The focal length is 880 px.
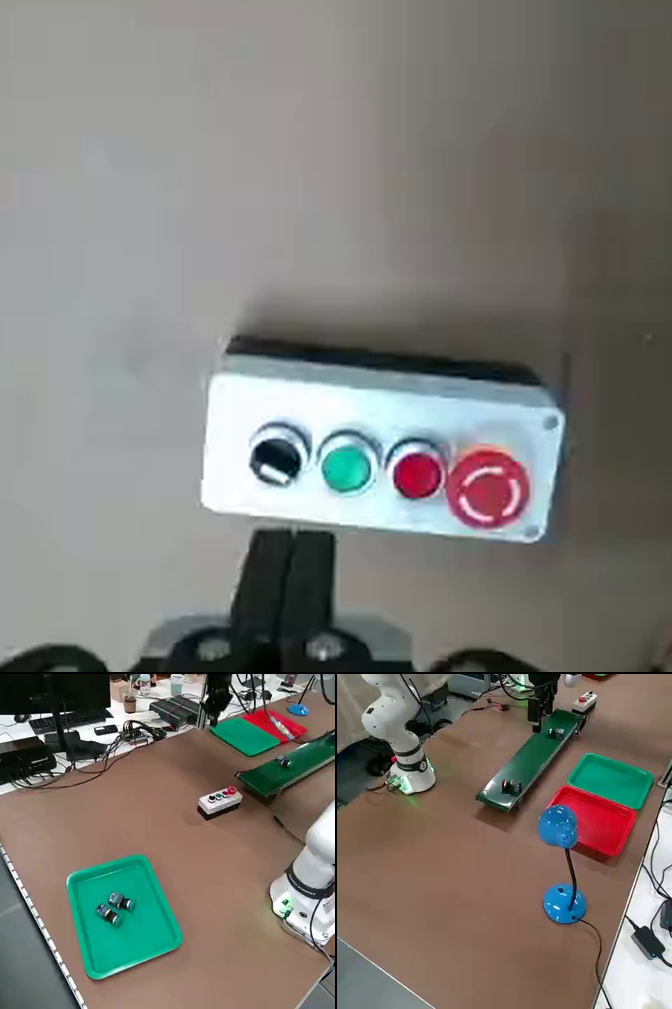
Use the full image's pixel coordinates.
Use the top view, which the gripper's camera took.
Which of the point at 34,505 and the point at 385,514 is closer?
the point at 385,514

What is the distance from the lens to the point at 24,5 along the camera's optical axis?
0.433 meters

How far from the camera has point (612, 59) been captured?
0.439 m

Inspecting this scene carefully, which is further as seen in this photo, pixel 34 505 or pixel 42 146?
pixel 34 505

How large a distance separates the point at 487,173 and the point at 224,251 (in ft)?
0.474

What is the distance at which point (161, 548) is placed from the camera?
51.4 cm

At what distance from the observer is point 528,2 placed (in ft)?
1.418

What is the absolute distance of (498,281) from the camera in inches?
18.53

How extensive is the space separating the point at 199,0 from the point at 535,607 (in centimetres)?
38.7

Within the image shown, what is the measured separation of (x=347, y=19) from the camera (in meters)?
0.435

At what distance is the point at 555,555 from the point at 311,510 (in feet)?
0.558

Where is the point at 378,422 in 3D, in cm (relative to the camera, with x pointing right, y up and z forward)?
(2.0, -4.1, 42.1)

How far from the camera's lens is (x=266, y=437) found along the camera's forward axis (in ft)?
1.353

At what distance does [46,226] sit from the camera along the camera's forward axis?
0.463 meters

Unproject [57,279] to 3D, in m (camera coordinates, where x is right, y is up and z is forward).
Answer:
(-0.149, 0.031, 0.471)

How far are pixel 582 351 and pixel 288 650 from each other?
38.3 cm

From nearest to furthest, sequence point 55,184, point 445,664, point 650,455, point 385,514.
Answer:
1. point 445,664
2. point 385,514
3. point 55,184
4. point 650,455

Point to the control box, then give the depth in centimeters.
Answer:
(381,467), 42.2 centimeters
